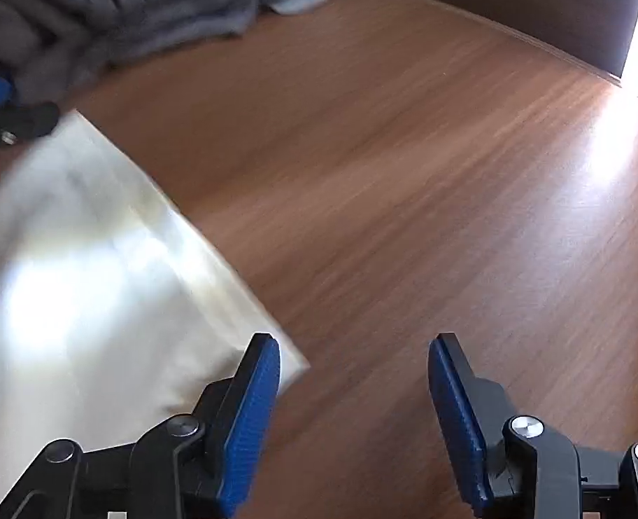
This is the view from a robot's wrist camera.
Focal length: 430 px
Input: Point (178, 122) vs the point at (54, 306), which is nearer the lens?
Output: the point at (54, 306)
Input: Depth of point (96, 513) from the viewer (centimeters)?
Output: about 6.7 centimeters
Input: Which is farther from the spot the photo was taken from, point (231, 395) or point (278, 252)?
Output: point (278, 252)
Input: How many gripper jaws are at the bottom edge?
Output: There are two gripper jaws at the bottom edge.
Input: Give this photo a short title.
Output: Gripper over a wooden surface
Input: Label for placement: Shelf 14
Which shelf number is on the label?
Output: Shelf 14
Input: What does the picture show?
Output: A gripper with open blue-padded jaws is above a brown wood-grain surface, with a shiny pale sheet on the left and grey fabric at the top left.
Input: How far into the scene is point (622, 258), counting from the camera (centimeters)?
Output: about 13.6 centimeters
